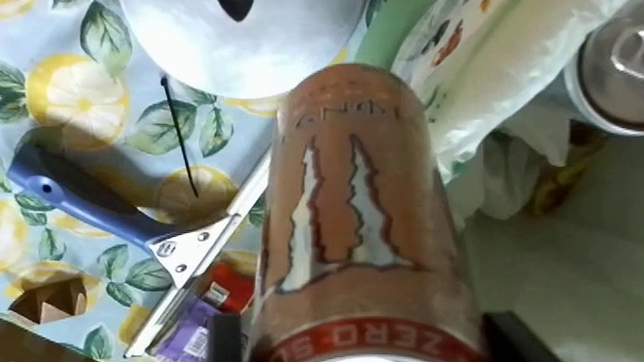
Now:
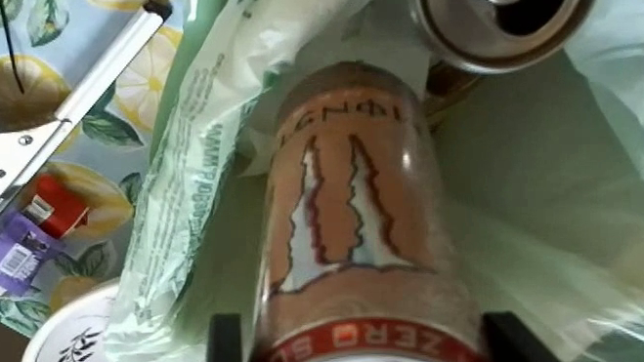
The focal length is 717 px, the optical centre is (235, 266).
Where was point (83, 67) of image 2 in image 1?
[248, 168]
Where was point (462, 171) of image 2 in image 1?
[617, 211]
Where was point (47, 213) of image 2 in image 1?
[223, 296]
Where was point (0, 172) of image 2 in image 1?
[182, 266]
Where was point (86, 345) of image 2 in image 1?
out of view
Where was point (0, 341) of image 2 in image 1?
out of view
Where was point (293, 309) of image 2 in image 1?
moved
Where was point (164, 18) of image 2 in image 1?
hidden
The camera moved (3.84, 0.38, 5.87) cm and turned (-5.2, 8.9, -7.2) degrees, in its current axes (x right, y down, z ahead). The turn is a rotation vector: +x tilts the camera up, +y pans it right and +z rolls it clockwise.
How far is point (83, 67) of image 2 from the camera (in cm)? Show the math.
In image 1: (248, 168)
Lens distortion: small
With the camera's turn undone = (248, 168) rotated by (5.2, -8.9, 7.2) degrees = (152, 95)
Disparity in x = 152 − 83 = 69 px
Pixels from centre = 152 − 235 = -83 px
Depth = (focal length × move right − pixels from centre × move ahead) ÷ disparity = (717 × 3.84 − (-83) × 5.87) ÷ 69 = (2753.28 − (-487.21)) ÷ 69 = 3240.49 ÷ 69 = 47.0 cm
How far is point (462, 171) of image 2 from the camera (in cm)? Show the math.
In image 1: (617, 211)
Lens distortion: small
With the camera's turn undone = (617, 211) rotated by (5.2, -8.9, 7.2) degrees = (494, 190)
Disparity in x = 494 − 462 = 32 px
Pixels from centre = 494 − 235 = 259 px
Depth = (focal length × move right − pixels from centre × move ahead) ÷ disparity = (717 × 3.84 − 259 × 5.87) ÷ 32 = (2753.28 − 1520.33) ÷ 32 = 1232.95 ÷ 32 = 38.5 cm
